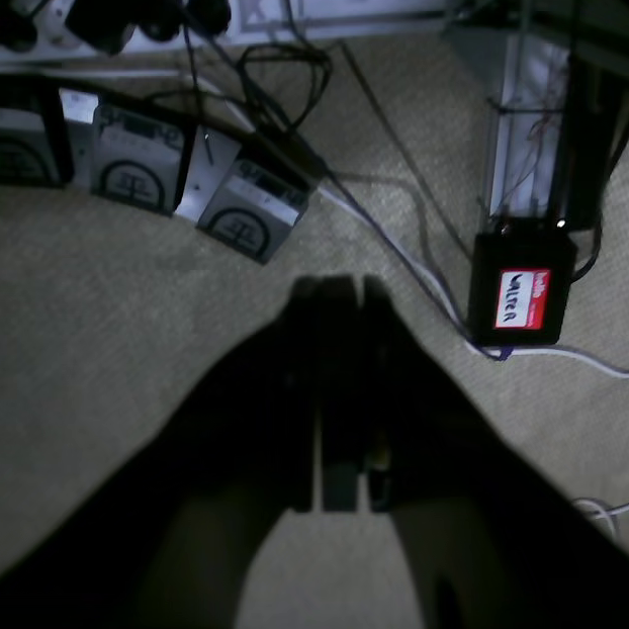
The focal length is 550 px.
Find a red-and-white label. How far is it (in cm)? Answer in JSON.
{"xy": [525, 283], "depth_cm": 59.6}
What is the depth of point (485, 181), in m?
0.587
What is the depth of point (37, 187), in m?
0.618
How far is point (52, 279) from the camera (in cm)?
74.1
